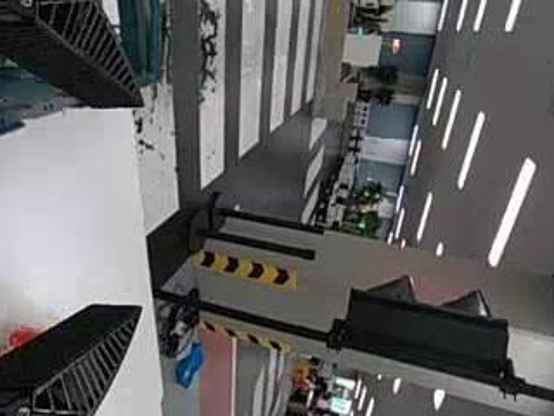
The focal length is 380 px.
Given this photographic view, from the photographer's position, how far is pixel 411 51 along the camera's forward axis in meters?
14.005

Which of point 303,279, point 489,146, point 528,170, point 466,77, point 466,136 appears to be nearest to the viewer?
point 303,279

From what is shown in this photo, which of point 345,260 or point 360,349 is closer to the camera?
point 360,349

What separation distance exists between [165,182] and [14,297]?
1.810 meters

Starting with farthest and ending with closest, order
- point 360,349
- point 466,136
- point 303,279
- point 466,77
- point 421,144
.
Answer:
1. point 421,144
2. point 466,77
3. point 466,136
4. point 303,279
5. point 360,349

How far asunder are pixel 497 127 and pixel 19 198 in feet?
18.474

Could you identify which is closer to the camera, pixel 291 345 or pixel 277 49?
pixel 291 345

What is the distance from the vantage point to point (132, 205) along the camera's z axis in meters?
0.677

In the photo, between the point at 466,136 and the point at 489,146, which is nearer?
the point at 489,146

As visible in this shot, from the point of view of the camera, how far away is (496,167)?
186.19 inches

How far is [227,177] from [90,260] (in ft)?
8.610

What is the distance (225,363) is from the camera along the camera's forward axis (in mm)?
4247

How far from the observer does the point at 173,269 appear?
254.9cm

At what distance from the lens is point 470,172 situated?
5.873 metres

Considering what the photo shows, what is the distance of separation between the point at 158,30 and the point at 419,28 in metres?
15.719

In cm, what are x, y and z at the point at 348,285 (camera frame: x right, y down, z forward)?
(51.0, 54.8, 267.2)

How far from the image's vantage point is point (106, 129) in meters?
0.572

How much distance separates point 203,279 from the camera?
288.2 cm

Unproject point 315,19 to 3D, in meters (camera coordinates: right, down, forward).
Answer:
(0.558, -2.701, 5.352)

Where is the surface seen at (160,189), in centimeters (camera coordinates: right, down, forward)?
(-68.1, -10.6, 218.8)

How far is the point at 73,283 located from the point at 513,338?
2.621 m

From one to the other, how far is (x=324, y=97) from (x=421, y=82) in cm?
943.4

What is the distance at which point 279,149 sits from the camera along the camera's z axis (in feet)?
15.544
